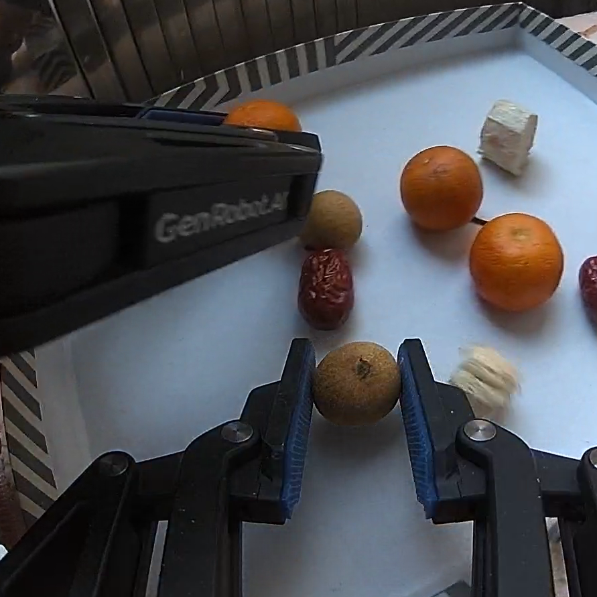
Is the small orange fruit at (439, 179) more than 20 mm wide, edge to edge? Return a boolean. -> True
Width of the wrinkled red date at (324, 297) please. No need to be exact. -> 18 mm.
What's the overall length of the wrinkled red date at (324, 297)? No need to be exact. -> 27 mm.
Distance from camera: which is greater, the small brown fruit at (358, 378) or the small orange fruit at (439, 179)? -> The small orange fruit.
